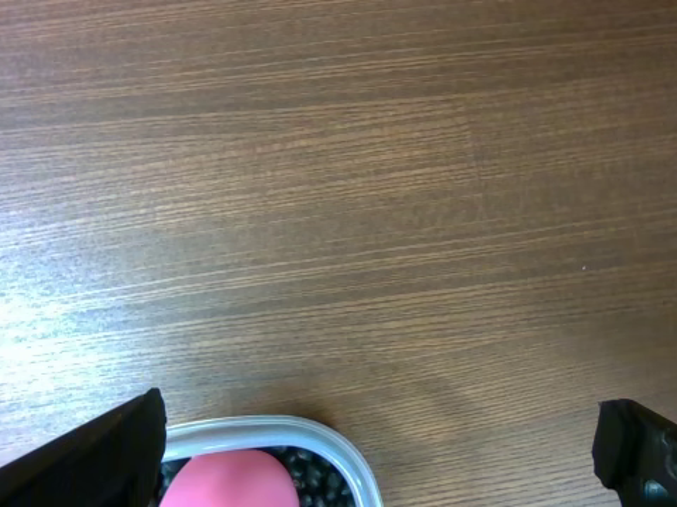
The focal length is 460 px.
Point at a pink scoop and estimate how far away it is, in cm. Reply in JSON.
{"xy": [237, 478], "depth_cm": 20.2}
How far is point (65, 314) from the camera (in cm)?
26.8
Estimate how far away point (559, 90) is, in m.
0.28
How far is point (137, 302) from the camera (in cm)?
27.0
